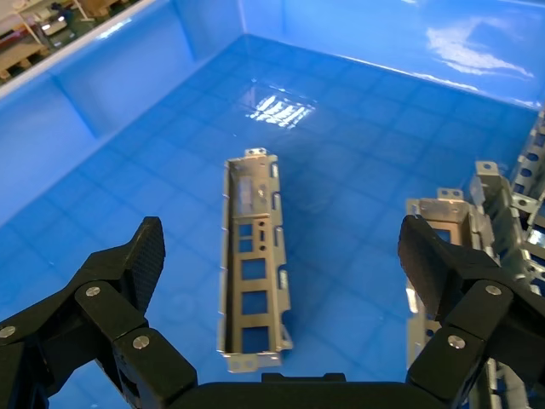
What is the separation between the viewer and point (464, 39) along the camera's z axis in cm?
27.3

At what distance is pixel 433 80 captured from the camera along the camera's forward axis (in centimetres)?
30.5

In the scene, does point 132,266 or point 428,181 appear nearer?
point 132,266

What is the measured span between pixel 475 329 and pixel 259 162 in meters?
0.179

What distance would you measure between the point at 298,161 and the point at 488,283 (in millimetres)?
179

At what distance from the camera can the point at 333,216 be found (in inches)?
9.51

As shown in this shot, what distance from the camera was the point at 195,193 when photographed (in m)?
0.267

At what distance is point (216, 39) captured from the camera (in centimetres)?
36.7

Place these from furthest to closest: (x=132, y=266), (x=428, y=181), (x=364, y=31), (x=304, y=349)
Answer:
(x=364, y=31) → (x=428, y=181) → (x=304, y=349) → (x=132, y=266)

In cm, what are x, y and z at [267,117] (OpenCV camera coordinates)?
(-0.4, -7.2, 30.8)

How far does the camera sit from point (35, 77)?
0.247 metres

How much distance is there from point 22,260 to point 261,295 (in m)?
0.172

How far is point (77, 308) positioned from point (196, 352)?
110mm

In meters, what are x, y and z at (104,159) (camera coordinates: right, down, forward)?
(-0.138, -0.037, 0.299)

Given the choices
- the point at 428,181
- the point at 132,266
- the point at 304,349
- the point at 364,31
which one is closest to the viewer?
the point at 132,266

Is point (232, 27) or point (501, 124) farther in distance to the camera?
point (232, 27)

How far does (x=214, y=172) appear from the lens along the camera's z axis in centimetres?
27.7

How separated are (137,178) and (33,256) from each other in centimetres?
9.0

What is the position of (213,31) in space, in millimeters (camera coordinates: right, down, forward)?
(-58, -168, 360)

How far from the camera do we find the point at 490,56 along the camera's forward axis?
0.270 m

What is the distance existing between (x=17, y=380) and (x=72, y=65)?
248 millimetres

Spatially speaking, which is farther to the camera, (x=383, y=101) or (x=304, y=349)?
(x=383, y=101)

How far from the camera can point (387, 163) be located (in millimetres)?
262
